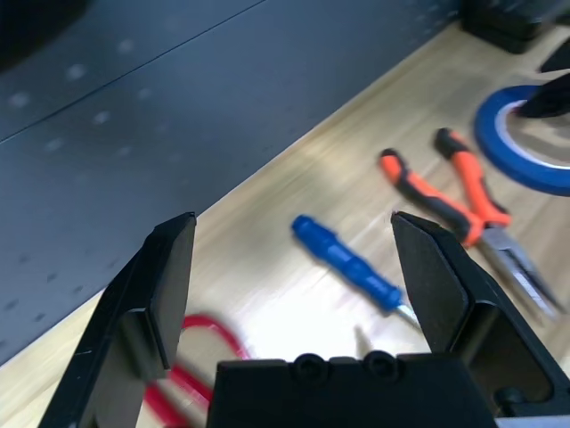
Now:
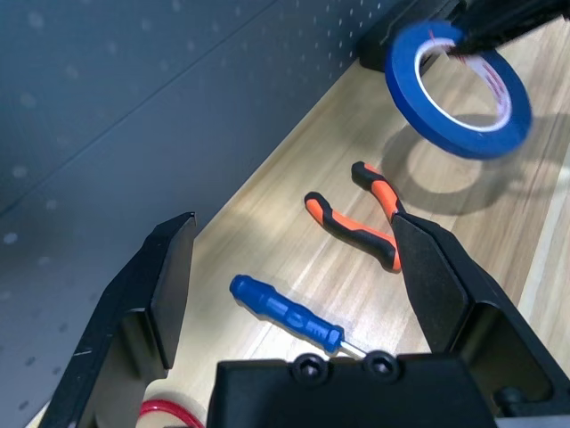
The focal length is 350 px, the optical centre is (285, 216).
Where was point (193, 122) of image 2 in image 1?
[293, 40]
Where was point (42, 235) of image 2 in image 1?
[129, 120]
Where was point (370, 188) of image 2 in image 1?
[450, 158]
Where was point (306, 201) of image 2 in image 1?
[383, 156]
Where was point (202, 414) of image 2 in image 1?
[245, 340]
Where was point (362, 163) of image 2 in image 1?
[447, 130]
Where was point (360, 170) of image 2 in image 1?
[444, 137]
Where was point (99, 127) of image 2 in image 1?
[208, 16]
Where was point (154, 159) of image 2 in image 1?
[248, 69]
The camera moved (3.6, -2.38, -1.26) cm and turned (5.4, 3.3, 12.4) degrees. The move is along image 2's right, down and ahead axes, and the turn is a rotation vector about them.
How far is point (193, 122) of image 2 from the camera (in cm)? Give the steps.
In image 1: (293, 40)
Lens distortion: small
Without the rotation = (293, 40) rotated by (-5.4, -3.3, -12.4) degrees = (240, 83)
Disparity in x = 240 − 193 = 47 px
Pixels from centre = 240 − 285 = -45 px
Depth = (focal length × move right − pixels from centre × move ahead) ÷ disparity = (350 × 3.6 − (-45) × (-1.26)) ÷ 47 = (1260 − 56.7) ÷ 47 = 1203.3 ÷ 47 = 25.6 cm
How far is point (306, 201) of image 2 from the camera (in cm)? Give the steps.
In image 1: (383, 156)
Lens distortion: small
Without the rotation = (383, 156) rotated by (-5.4, -3.3, -12.4) degrees = (349, 173)
Disparity in x = 349 − 306 = 43 px
Pixels from centre = 349 − 285 = 64 px
Depth = (focal length × move right − pixels from centre × move ahead) ÷ disparity = (350 × 3.6 − 64 × (-1.26)) ÷ 43 = (1260 − (-80.64)) ÷ 43 = 1340.64 ÷ 43 = 31.2 cm
